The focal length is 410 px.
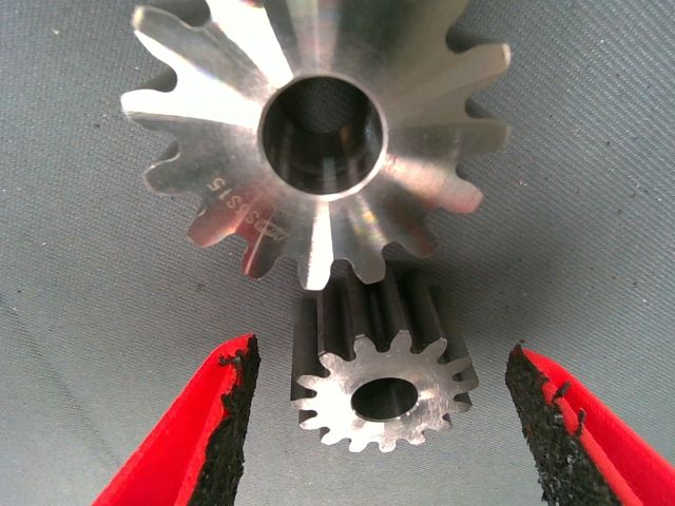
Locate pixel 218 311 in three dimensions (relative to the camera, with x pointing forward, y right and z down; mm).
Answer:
(109, -33, 14)

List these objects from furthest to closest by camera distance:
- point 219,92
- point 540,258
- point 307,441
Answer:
point 307,441 > point 540,258 > point 219,92

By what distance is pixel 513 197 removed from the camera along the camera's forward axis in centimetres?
9.6

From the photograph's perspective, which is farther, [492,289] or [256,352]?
[492,289]

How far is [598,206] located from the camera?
0.325 feet

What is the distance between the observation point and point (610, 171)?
9.4 centimetres

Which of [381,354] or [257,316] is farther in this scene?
[257,316]

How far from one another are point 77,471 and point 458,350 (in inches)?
5.71

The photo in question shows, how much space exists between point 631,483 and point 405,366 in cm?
4.2

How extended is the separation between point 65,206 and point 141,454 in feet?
0.194

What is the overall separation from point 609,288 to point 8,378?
17.4 centimetres

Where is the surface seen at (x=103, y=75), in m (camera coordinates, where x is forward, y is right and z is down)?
(0.076, -0.045, -0.034)

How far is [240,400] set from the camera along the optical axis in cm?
7.9

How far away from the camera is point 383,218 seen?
6.3 centimetres

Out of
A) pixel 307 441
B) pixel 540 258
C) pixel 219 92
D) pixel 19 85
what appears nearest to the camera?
pixel 219 92

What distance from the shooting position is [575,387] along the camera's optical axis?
2.99 inches

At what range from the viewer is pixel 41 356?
11.4 centimetres

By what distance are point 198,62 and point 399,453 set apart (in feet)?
0.489

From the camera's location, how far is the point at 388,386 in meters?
0.103

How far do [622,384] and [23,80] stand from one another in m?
0.185

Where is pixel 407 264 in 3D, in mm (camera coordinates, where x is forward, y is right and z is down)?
(105, 16, 1)

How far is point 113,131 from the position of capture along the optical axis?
82 millimetres

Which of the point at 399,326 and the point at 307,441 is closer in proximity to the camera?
the point at 399,326
